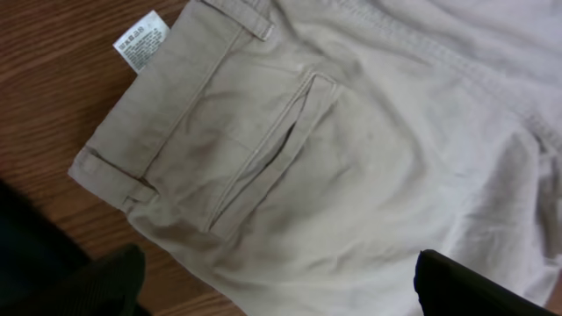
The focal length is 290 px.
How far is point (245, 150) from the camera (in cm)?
21.9
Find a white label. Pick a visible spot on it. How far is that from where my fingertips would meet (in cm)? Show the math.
Where the fingertips would meet: at (279, 259), depth ≈ 9.5 cm
White label: at (137, 44), depth ≈ 19.4 cm
Forward = object depth - fingertip depth = 19.4 - 9.5 = 9.9 cm
Right of the fingertips ≈ -9.9 cm
Down from the fingertips ≈ -11.2 cm
Straight-line distance = sqrt(forward^2 + right^2 + down^2) = sqrt(9.9^2 + (-9.9)^2 + (-11.2)^2) = 17.9 cm
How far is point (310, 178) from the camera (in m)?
0.229
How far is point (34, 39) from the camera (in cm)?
18.8
